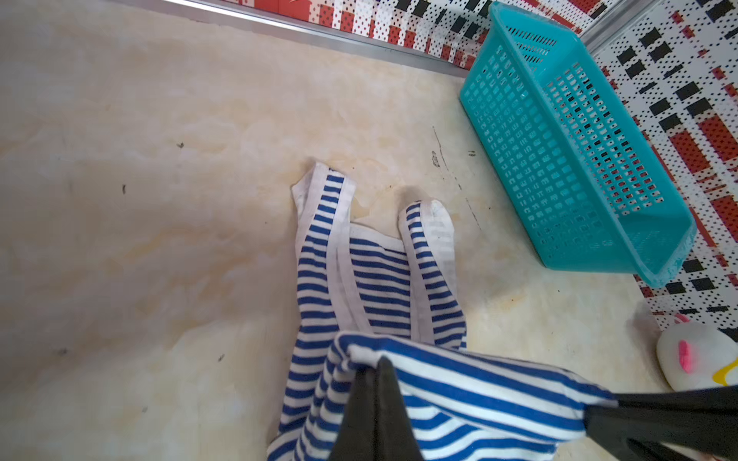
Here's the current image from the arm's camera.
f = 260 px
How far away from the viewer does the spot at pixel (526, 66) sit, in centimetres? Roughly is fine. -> roughly 29 centimetres
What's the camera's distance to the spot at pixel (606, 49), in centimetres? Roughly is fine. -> roughly 51 centimetres
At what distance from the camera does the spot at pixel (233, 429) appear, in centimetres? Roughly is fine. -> roughly 16 centimetres
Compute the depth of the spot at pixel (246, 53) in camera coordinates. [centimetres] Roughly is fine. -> roughly 25 centimetres
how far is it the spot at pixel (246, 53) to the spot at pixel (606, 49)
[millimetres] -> roughly 670 millimetres
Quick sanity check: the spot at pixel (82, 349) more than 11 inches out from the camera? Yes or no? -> no
